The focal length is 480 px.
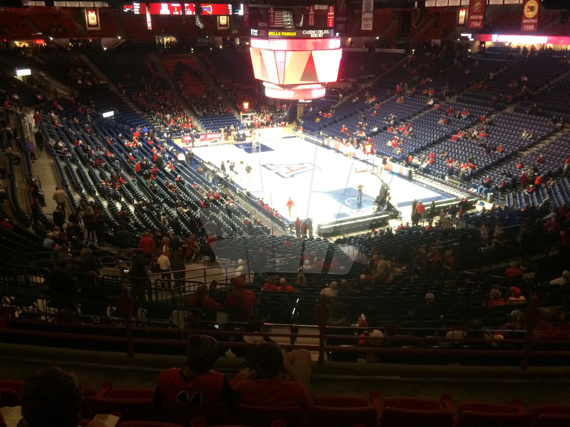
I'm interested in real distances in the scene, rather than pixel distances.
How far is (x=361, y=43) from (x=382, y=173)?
2353cm

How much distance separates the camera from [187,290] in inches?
422

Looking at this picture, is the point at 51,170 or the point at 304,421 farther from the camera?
the point at 51,170

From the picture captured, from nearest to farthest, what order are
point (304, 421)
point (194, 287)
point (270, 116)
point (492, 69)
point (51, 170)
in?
point (304, 421) → point (194, 287) → point (51, 170) → point (492, 69) → point (270, 116)

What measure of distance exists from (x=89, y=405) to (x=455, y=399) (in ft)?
11.0

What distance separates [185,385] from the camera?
3.45 meters

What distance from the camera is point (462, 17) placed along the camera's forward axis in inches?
992

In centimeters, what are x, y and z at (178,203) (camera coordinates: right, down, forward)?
(-384, -38, 1747)

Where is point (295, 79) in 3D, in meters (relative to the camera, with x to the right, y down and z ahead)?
(0.31, -4.08, 14.65)

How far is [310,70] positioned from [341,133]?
67.8 ft

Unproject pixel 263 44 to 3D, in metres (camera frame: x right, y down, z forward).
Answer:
(-0.66, -5.20, 14.76)

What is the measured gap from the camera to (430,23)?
40065 mm

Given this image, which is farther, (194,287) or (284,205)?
(284,205)

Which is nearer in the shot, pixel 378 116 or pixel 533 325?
pixel 533 325

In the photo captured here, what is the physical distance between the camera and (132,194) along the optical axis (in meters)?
18.7

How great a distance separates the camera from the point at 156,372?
5.23 m

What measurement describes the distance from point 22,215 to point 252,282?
777cm

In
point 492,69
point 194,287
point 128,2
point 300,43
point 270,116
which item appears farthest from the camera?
point 270,116

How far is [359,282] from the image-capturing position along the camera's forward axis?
991 centimetres

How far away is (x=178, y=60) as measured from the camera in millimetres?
44433

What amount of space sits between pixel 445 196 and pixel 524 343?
1974 cm

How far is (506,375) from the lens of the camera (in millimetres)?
5176

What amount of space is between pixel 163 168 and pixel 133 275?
1441 centimetres
